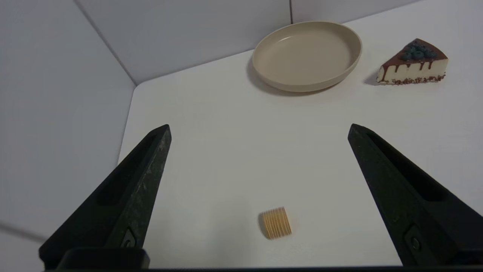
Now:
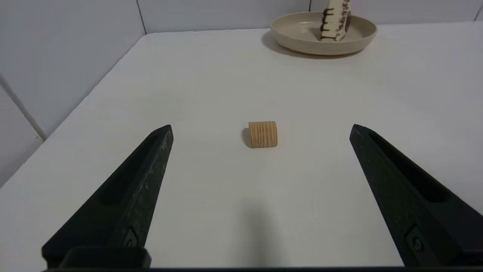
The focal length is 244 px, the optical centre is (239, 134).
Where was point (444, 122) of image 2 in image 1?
[437, 167]
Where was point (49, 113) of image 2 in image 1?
hidden
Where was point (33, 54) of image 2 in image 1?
[58, 190]
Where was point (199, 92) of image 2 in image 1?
[206, 167]
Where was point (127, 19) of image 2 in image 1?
[116, 85]
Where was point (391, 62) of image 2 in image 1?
[383, 83]
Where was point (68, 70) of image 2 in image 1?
[86, 178]
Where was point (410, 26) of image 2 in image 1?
[401, 13]
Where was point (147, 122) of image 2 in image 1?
[170, 216]
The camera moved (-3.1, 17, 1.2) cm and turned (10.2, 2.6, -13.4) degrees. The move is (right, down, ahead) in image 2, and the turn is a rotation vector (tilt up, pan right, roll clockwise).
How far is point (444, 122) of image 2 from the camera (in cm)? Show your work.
Match in image 1: (437, 167)
Lens distortion: small
With the camera's turn undone = (437, 167) rotated by (-10.2, -2.6, 13.4) degrees = (412, 256)
Disparity in y = 256 - 122 = 134 px
Pixels from centre = 256 - 134 = 122 px
Depth = (focal length × move down - pixels from centre × move ahead) / disparity = (244 × 17 - 122 × 1.2) / 134 = (4148 - 146.4) / 134 = 4001.6 / 134 = 29.9 cm
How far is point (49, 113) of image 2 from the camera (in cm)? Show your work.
Match in image 1: hidden, so can't triangulate
Depth by eye ≈ 31.9 cm
